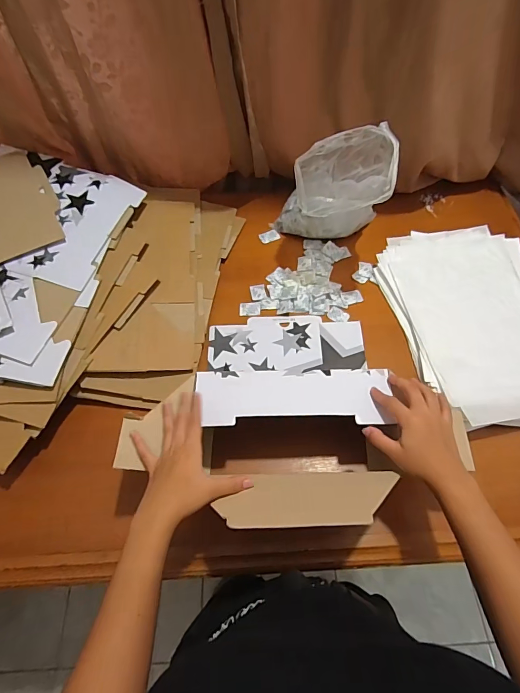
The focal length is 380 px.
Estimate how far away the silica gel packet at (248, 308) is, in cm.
72.6
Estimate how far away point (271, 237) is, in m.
0.82
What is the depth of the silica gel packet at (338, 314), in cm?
71.4
